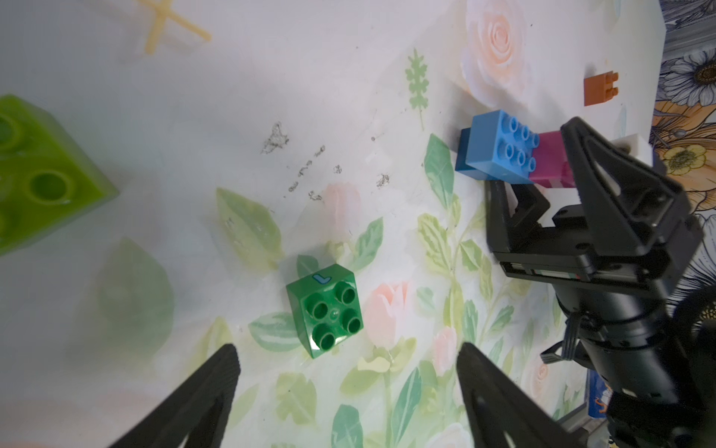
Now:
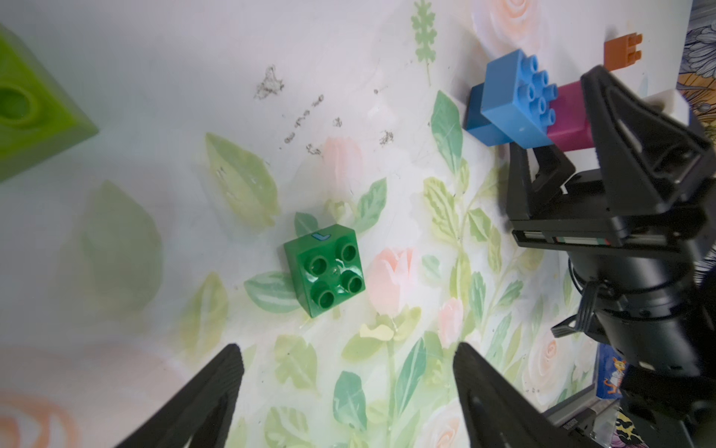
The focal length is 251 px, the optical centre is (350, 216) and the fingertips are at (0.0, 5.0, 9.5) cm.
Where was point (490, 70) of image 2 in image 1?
[475, 123]
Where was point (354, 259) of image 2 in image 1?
[353, 301]
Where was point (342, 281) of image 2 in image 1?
[342, 322]
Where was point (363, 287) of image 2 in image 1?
[361, 326]
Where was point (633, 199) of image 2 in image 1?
[613, 241]
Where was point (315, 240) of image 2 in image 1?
[316, 283]
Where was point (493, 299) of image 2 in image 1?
[485, 325]
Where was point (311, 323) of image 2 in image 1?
[311, 360]
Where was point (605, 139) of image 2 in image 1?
[585, 184]
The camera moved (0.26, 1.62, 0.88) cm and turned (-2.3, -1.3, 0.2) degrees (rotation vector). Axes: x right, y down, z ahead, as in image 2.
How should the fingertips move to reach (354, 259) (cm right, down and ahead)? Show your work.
Match in image 1: (353, 301)
Lens distortion: small, but non-square pixels can throw off triangulation
Depth by eye ≈ 12.2 cm
Right of the camera ≈ 0.2 cm
Down from the camera ≈ 1.9 cm
From the fingertips = (right, down, depth) - fingertips = (0.2, 1.9, 12.2) - (0.0, 5.0, 9.5) = (0.2, -3.1, 2.7) cm
Would the fingertips close on that exact spot? no
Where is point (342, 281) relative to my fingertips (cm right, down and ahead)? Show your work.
Match in image 1: (342, 322)
Lens distortion: small, but non-square pixels can throw off triangulation
Depth by eye ≈ 12.4 cm
Right of the camera ≈ -0.4 cm
Down from the camera ≈ 3.0 cm
From the fingertips = (right, down, depth) - fingertips = (-0.4, 3.0, 12.4) - (0.0, 5.0, 9.5) = (-0.4, -2.0, 2.9) cm
Would the fingertips close on that exact spot? no
